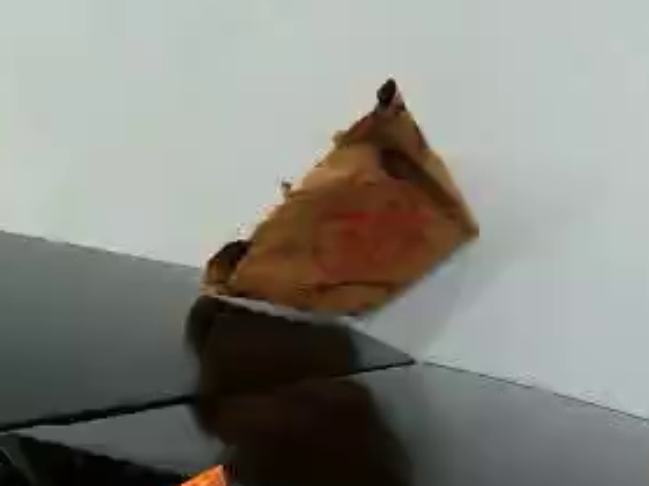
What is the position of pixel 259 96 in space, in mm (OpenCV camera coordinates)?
(-118, -283, 1264)

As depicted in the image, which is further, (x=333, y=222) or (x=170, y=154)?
(x=170, y=154)

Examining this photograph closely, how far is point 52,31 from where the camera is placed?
152.3cm

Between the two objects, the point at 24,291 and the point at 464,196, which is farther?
the point at 464,196

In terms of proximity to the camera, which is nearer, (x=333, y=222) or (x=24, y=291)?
(x=24, y=291)

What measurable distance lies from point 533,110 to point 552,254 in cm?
26.3

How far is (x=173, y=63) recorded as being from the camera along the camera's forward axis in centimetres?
136.6

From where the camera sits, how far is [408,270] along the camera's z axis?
1.01m

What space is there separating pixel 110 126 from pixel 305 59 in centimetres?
47.2

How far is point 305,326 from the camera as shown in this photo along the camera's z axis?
2.999ft

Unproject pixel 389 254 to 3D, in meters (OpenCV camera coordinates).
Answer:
(0.111, 0.021, 0.958)

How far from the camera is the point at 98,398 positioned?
0.36 metres

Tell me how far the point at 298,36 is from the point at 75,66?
543mm

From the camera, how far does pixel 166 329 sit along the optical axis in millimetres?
583

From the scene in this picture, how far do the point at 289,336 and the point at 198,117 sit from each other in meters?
0.68

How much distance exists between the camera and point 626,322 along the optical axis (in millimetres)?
880

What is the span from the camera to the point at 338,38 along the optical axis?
1210 mm
